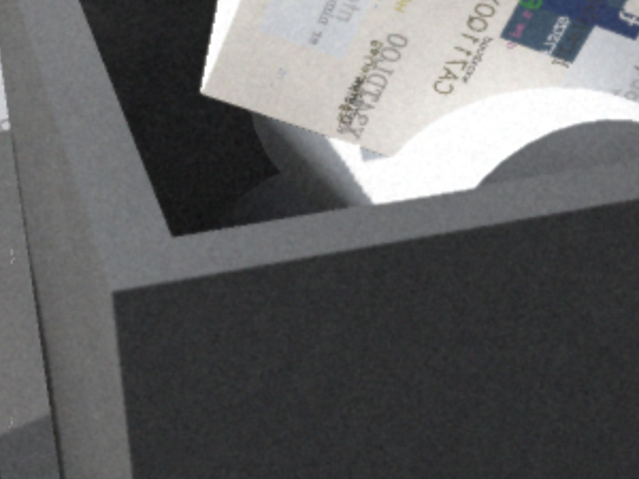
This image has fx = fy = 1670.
Question: At what distance from the camera does the surface at x=271, y=15 appear?
Answer: 323mm

Question: Where along the depth axis is the surface at x=329, y=207, counting from the camera?
Answer: 382mm

Question: Camera distance of the surface at x=616, y=428?
Answer: 315mm

Question: depth of the surface at x=246, y=177
Answer: 486mm

Question: Say the depth of the surface at x=41, y=150.
Answer: 364mm

Question: Give me the direct distance from the surface at x=41, y=150 to the surface at x=271, y=15.
Answer: 70mm

Question: How far is the surface at x=380, y=218 to the surface at x=616, y=428?
Answer: 69mm

